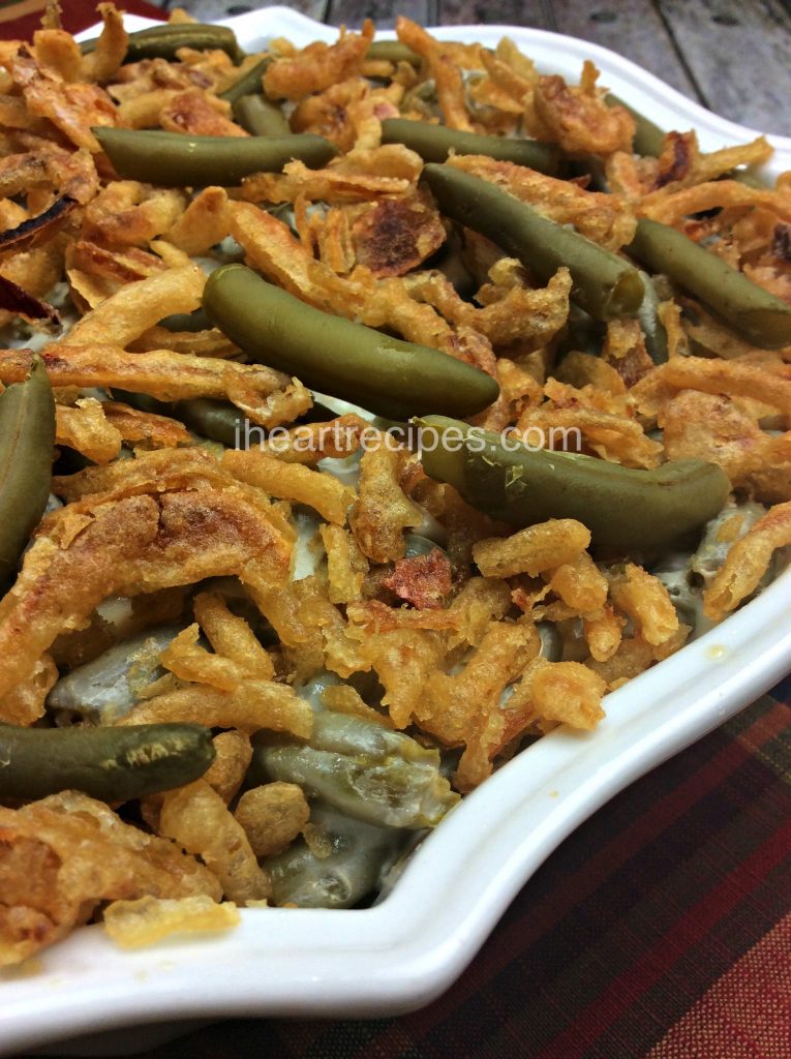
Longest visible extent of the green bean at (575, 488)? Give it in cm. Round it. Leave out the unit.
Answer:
4
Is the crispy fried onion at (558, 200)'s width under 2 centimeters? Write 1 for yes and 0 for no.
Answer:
1
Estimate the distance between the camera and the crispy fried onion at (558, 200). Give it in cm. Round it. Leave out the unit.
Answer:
22
